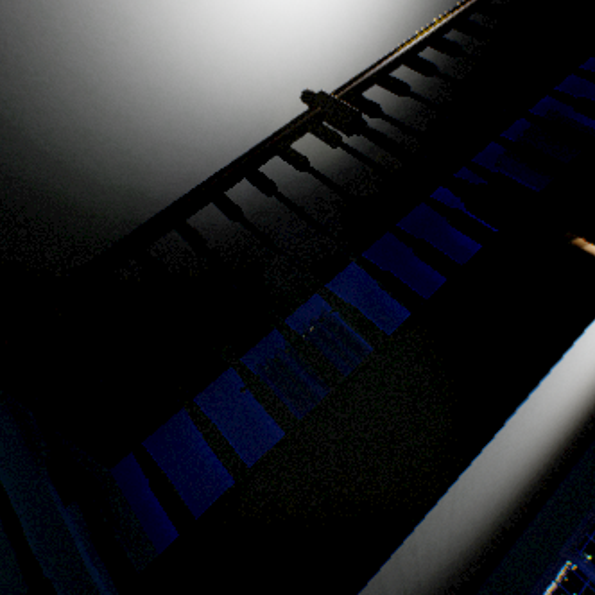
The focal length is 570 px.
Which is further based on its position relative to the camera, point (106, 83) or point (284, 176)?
point (284, 176)

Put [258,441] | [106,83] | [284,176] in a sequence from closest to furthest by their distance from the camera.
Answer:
[106,83] → [284,176] → [258,441]

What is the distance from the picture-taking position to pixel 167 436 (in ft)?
23.7

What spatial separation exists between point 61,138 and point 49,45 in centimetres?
70

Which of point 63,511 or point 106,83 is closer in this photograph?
point 106,83

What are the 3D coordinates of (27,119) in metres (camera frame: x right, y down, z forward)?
(-1.85, -1.25, 3.81)

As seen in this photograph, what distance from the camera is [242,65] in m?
4.66

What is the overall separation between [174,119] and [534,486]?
3766 mm

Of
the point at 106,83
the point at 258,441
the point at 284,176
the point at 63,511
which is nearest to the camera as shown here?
the point at 106,83

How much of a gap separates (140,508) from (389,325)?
349 centimetres

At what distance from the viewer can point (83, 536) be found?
269 inches

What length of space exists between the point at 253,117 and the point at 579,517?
4.98m

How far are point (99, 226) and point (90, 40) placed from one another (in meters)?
1.60

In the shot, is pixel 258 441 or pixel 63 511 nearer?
pixel 63 511

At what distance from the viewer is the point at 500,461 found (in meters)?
2.27

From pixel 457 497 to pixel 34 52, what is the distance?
3.51 metres

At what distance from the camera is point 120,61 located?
395cm

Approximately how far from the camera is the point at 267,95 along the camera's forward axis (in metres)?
5.07

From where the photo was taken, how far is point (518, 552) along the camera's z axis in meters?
5.98

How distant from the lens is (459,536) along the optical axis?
8.66 feet

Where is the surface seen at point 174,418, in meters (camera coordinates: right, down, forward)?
(-1.46, 1.34, 7.33)

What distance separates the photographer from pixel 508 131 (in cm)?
876

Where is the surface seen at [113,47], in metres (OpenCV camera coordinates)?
(-1.31, -1.80, 3.85)
